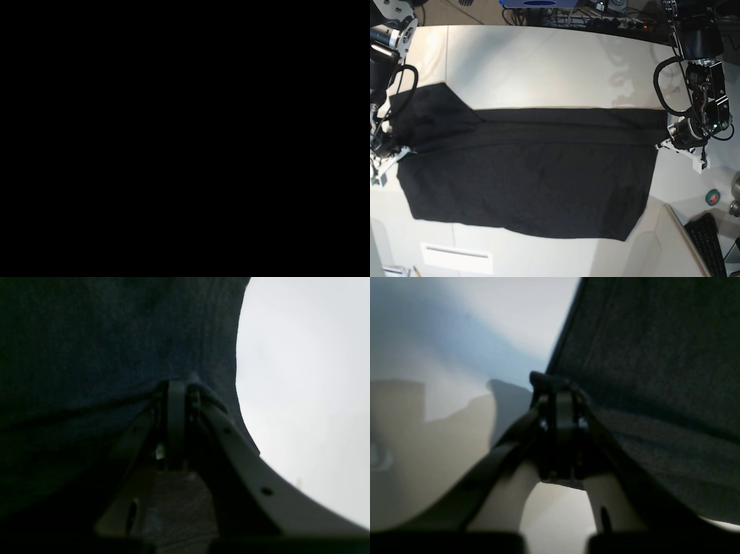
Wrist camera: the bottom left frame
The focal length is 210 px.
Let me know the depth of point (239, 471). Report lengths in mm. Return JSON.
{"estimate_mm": 63}
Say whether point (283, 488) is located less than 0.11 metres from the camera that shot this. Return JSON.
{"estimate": true}
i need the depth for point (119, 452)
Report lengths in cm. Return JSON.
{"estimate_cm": 7.3}
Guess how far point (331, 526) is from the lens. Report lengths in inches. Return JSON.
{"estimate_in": 1.9}
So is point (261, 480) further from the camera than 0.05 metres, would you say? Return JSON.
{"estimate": true}
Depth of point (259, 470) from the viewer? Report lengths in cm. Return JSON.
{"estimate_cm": 6.4}
